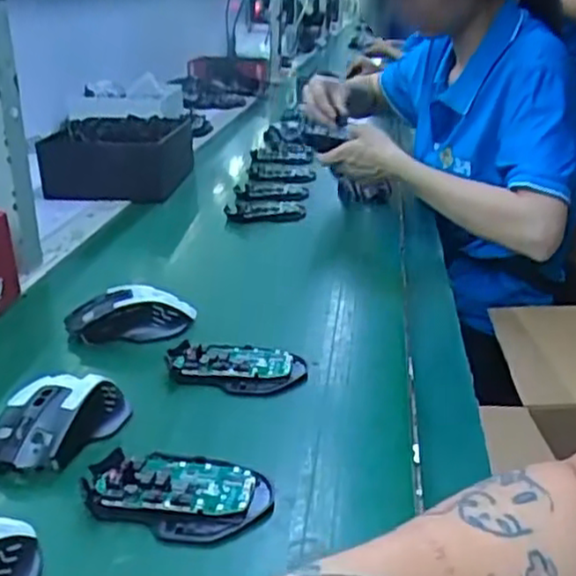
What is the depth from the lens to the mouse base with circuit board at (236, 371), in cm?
58.9
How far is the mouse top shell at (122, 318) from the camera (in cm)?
65.4
